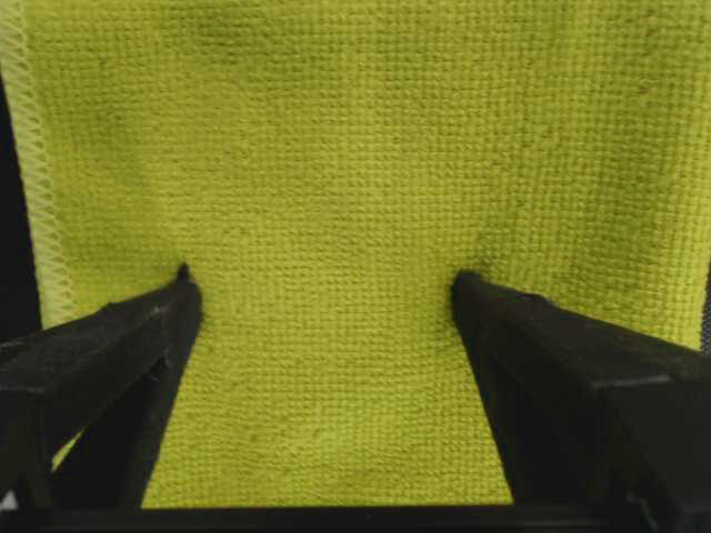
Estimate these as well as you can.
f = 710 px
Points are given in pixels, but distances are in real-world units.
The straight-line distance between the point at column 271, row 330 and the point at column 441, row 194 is 49 millimeters.
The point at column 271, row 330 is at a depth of 162 millimeters.
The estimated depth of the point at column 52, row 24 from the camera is 150 millimeters.
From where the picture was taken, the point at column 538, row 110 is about 154 millimeters away.
